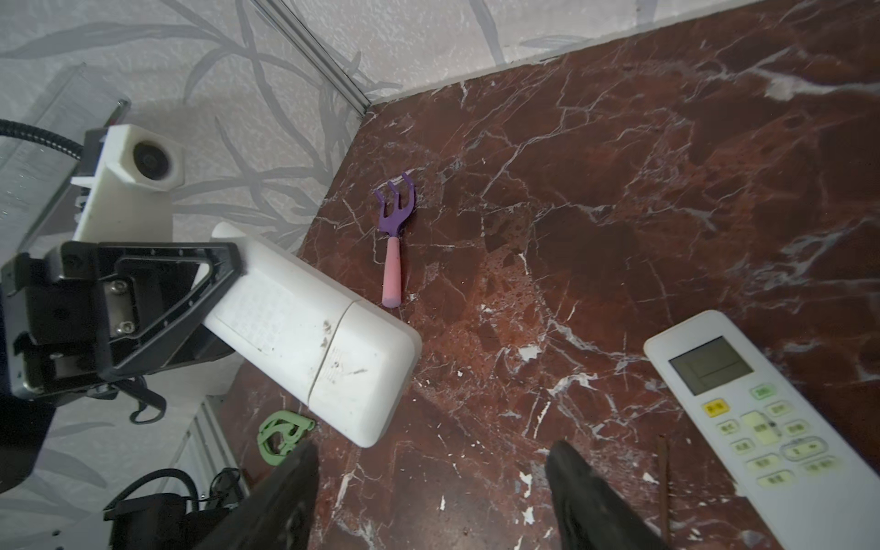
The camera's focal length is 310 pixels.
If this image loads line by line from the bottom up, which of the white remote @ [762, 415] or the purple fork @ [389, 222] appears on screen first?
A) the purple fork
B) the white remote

B

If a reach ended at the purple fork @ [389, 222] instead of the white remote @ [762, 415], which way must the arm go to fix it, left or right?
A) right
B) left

A

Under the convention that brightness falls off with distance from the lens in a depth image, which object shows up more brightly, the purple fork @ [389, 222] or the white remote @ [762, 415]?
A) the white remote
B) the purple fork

A

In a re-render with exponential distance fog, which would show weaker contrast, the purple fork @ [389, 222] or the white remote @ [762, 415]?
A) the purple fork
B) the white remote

A

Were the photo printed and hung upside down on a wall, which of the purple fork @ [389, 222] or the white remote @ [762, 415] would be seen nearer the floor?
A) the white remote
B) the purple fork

B

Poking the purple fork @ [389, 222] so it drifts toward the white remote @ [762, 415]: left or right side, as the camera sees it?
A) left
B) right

A

